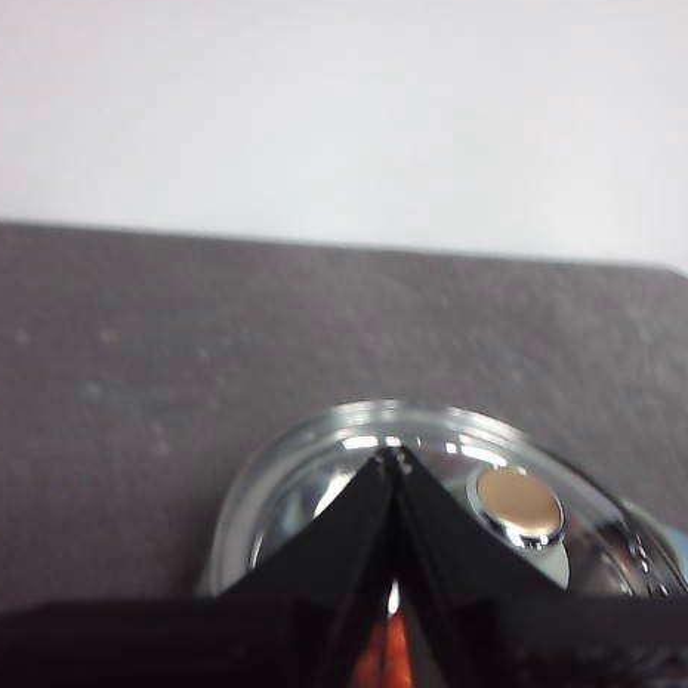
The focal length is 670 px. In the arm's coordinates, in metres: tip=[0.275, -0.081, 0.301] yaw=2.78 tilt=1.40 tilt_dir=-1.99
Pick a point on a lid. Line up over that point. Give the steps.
Lid: pixel (580, 539)
Spot straight below the gripper: below the picture
Gap right in the picture ~ 0.162 m
Gap up in the picture ~ 0.171 m
Picture right, in the arm's axes = (cos(yaw), sin(yaw)) = (cos(2.78), sin(2.78)) = (-0.935, 0.354)
Picture up, in the arm's axes = (-sin(yaw), cos(yaw)) = (-0.354, -0.935)
Move = gap right * picture right + gap up * picture up = 0.162 * (-0.935, 0.354) + 0.171 * (-0.354, -0.935) = (-0.212, -0.103) m
Target = tip + move = (0.275, -0.081) + (-0.212, -0.103) = (0.063, -0.184) m
Distance to move = sqrt((-0.212)**2 + (-0.103)**2) = 0.236 m
Lined up before moving (within 0.02 m)? 0.236 >= 0.02, so no
